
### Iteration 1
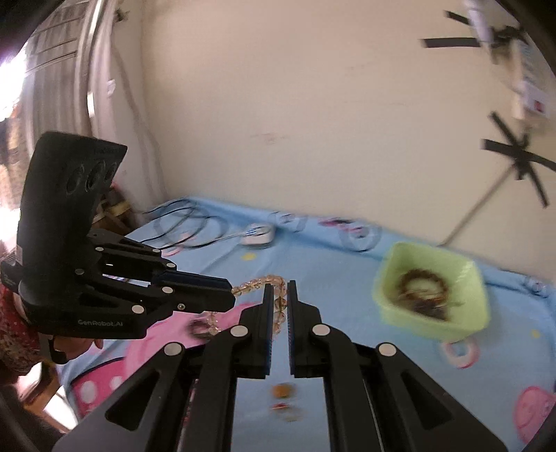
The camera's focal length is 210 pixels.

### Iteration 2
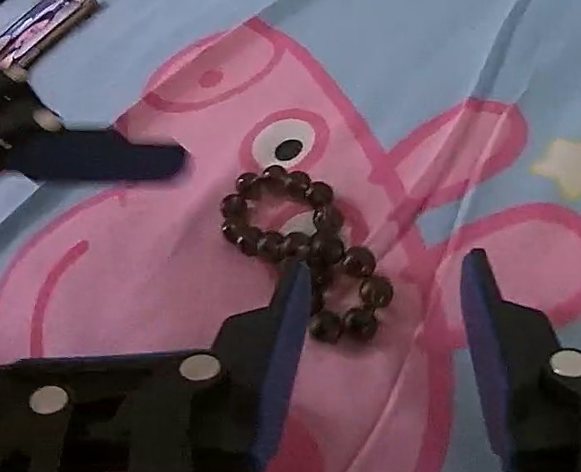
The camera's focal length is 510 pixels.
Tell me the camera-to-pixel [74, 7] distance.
313mm
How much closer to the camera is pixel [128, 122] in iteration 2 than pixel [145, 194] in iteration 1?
499mm
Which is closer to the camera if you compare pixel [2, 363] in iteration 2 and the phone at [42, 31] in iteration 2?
Pixel [2, 363] in iteration 2
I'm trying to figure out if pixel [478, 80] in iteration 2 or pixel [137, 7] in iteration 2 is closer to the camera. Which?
Pixel [478, 80] in iteration 2
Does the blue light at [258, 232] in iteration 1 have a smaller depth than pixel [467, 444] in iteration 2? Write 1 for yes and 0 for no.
0
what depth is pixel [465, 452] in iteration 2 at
113mm
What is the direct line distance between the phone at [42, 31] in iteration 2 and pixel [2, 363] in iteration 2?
241mm
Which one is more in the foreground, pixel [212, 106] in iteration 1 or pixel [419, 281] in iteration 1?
Pixel [419, 281] in iteration 1
